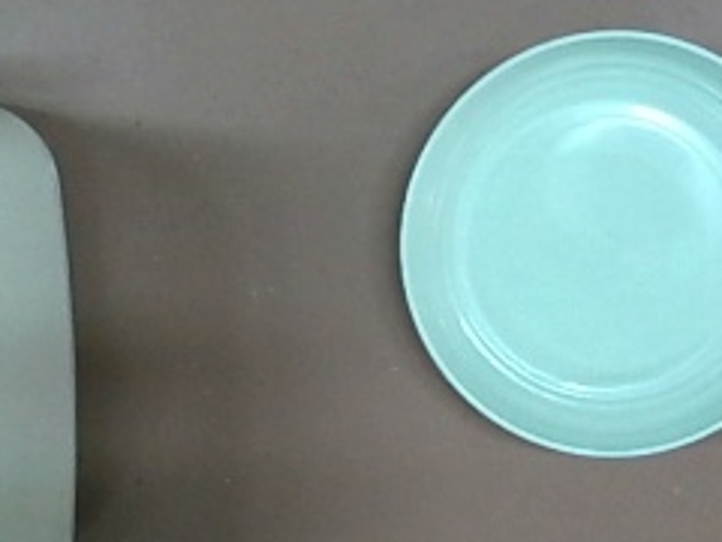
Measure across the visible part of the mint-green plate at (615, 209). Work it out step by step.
Physical span ≈ 19.9 cm
Edge pixels: (615, 34), (615, 456)
Span in the image = 456 - 34 = 422 px
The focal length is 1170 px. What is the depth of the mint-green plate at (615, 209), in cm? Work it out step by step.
Distance from the camera = focal length · physical span / span in the image = 1170 · 19.9 / 422 = 55.2 cm
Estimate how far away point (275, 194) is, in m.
0.563
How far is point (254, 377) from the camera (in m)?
0.571
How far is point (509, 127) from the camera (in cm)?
54.7
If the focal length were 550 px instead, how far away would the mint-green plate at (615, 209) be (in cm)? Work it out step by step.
Distance from the camera = focal length · physical span / span in the image = 550 · 19.9 / 422 = 25.9 cm
